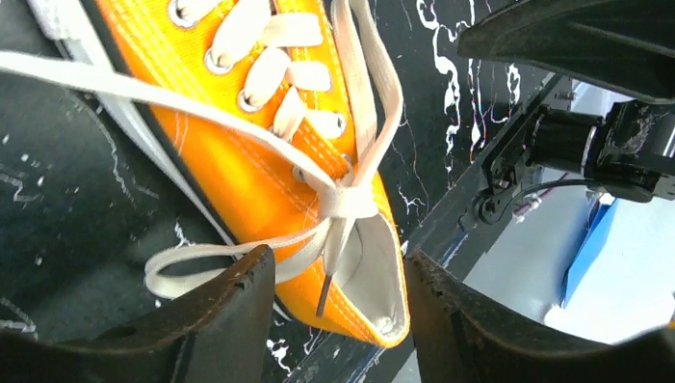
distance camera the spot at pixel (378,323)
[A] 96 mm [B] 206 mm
[B] 206 mm

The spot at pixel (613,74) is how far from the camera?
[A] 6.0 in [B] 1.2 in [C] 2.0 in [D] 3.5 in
[A] 6.0 in

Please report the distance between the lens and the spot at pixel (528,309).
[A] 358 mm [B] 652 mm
[B] 652 mm

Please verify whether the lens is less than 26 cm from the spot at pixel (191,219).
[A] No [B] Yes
[B] Yes

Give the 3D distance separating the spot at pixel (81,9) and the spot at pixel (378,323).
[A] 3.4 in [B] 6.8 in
[B] 6.8 in

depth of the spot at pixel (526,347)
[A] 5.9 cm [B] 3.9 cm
[A] 5.9 cm

